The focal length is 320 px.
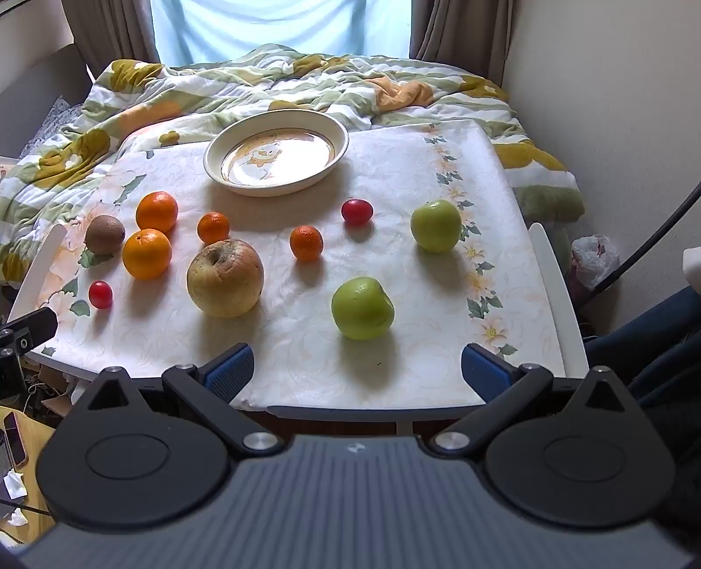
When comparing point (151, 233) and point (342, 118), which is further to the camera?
point (342, 118)

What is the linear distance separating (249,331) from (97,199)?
1.219 ft

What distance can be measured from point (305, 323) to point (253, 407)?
8.8cm

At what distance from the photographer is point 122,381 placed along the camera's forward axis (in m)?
0.07

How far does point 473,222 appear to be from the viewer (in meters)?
0.36

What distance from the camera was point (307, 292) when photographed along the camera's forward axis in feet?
1.00

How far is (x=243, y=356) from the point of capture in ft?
0.38

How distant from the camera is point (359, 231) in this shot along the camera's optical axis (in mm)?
350

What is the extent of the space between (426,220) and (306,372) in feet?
0.59

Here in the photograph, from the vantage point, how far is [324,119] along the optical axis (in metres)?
0.44

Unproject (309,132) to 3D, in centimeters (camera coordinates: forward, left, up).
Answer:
(45.6, 6.7, 20.3)

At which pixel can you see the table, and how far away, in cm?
(438,372), 26.0 cm

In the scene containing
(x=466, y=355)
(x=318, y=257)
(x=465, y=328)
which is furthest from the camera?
(x=318, y=257)

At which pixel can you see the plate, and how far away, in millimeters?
(228, 144), 428 millimeters

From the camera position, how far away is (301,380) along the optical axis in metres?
0.25

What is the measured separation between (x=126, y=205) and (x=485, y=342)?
48.5 cm

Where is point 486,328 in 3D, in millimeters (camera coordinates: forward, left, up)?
(282, -122, -54)

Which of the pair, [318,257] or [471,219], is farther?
[471,219]

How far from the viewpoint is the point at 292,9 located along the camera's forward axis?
1.15 m
